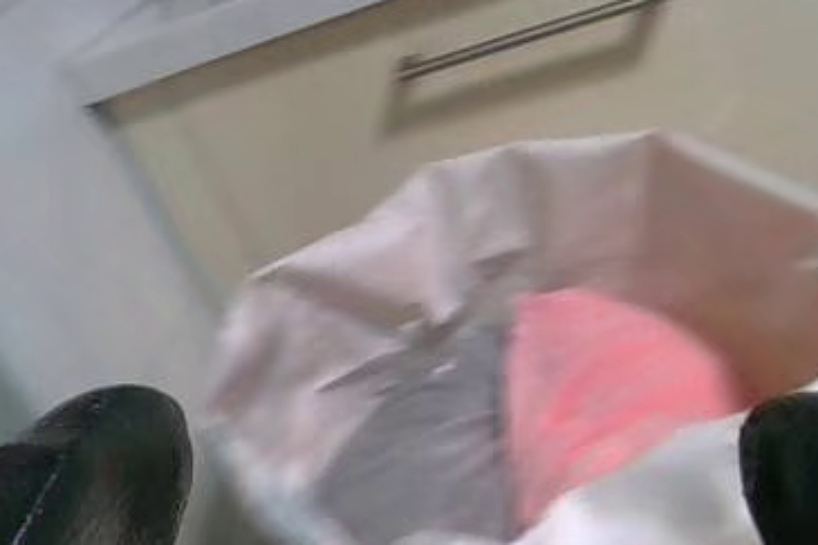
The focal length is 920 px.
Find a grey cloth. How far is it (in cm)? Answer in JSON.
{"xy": [422, 467], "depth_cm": 56.8}
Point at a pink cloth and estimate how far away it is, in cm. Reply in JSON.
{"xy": [606, 377], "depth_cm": 56.9}
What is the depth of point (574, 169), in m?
0.597
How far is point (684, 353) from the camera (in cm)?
57.5
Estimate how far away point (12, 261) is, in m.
0.586
